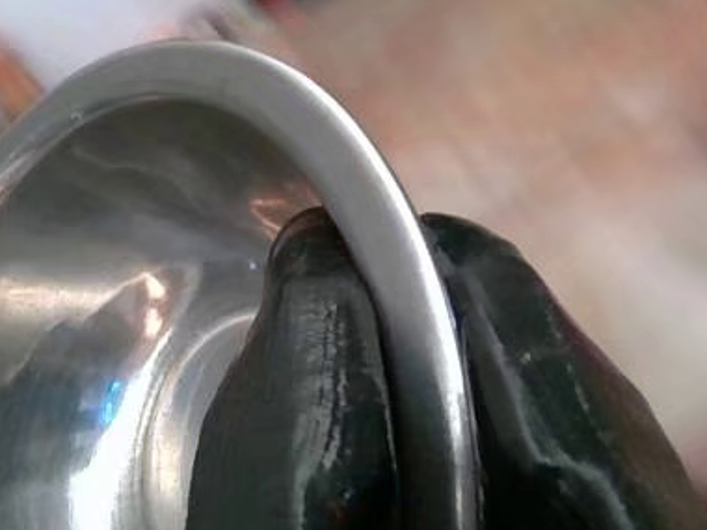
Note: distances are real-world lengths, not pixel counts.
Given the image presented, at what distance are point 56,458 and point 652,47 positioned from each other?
0.420m

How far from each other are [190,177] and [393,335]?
6.7cm

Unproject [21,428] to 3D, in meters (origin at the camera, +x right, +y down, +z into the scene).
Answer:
(-0.063, 0.031, 0.142)

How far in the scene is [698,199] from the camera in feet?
1.071

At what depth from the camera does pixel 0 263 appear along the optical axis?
13.8 cm

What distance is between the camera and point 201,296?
0.146 m

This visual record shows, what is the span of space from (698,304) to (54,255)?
0.235 metres

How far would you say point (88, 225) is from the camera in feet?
0.450

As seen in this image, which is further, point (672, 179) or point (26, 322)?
point (672, 179)

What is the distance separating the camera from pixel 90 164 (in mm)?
128

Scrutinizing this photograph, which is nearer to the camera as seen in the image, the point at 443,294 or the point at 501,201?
the point at 443,294

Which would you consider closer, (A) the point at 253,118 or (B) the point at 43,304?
(A) the point at 253,118

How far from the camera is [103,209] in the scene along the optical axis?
0.443ft

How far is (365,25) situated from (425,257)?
2.657 feet

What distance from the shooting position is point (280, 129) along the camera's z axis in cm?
8.8

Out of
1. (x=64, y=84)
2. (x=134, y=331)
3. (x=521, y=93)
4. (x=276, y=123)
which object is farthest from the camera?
(x=521, y=93)

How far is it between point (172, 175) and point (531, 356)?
3.17 inches

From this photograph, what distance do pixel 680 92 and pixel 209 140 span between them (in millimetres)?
351

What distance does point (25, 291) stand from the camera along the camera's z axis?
0.141 meters

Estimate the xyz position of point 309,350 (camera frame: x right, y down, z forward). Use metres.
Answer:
(-0.004, 0.007, 0.063)

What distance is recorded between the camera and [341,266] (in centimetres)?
7.4

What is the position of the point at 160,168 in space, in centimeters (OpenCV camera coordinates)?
(-3.3, -1.7, 12.6)

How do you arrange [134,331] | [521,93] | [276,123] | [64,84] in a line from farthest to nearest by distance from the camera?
[521,93] > [134,331] > [64,84] > [276,123]
